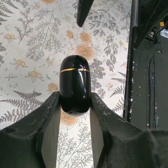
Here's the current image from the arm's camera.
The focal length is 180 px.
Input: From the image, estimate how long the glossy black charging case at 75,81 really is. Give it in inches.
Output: 1.7
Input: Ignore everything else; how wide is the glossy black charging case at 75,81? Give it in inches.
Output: 0.8
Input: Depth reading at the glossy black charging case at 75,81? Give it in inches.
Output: 4.8
